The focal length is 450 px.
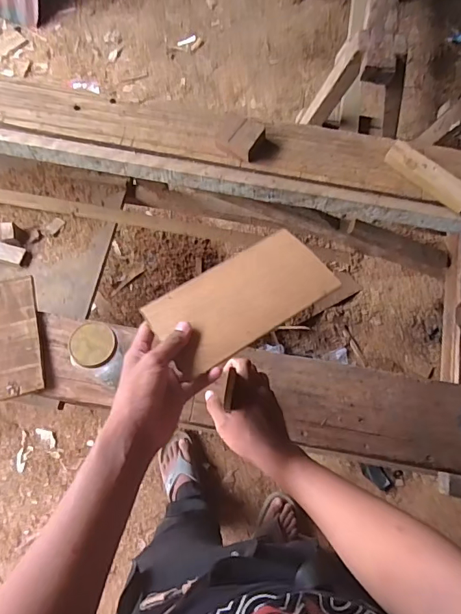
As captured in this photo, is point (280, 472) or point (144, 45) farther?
point (144, 45)

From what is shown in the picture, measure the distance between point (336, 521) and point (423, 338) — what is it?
1.124 metres

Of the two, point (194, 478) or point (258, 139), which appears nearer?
point (258, 139)

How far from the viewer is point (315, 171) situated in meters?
0.867

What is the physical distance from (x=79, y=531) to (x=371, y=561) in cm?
26.3

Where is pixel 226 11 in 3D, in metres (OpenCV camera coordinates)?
(-0.016, -1.136, 1.717)

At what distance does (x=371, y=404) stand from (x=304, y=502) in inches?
11.04

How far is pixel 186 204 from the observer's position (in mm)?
1171

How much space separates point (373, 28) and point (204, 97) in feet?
2.591

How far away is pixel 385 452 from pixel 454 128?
1032 mm

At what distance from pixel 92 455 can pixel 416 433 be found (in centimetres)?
51.5

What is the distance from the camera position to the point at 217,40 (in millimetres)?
1713

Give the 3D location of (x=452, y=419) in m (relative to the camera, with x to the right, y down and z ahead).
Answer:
(0.348, 0.177, 0.701)

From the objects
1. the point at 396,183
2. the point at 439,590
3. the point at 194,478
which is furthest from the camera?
the point at 194,478

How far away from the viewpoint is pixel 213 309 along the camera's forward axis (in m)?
0.517

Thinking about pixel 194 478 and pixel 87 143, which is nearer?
pixel 87 143

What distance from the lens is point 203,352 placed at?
496 mm

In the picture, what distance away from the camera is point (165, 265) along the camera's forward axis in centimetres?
153.2

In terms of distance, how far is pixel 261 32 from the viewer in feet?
5.626

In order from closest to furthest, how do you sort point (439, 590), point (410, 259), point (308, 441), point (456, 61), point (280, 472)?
point (439, 590), point (280, 472), point (308, 441), point (410, 259), point (456, 61)

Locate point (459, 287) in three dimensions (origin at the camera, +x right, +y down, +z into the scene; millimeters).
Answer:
(521, -45, 1017)

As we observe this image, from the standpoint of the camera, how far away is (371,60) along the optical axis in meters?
1.021

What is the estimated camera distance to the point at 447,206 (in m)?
0.840
